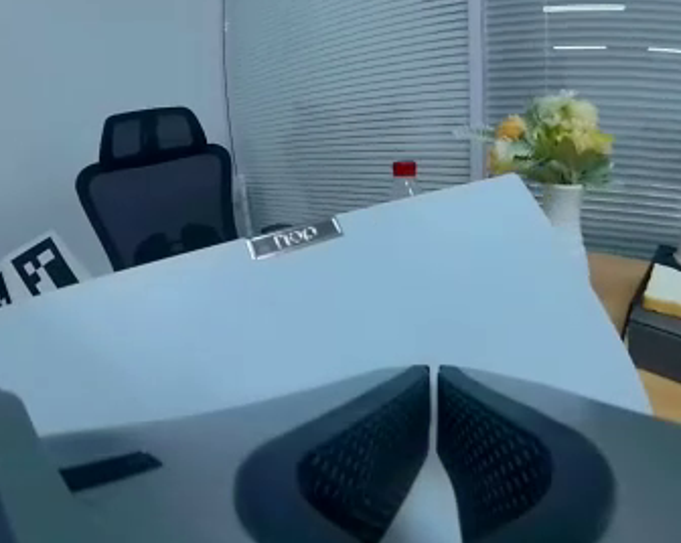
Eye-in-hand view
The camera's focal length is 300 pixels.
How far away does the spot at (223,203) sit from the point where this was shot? 44.7 inches
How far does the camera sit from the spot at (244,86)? 45.1 inches
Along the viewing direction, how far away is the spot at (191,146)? 40.6 inches
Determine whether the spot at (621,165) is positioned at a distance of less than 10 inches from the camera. no
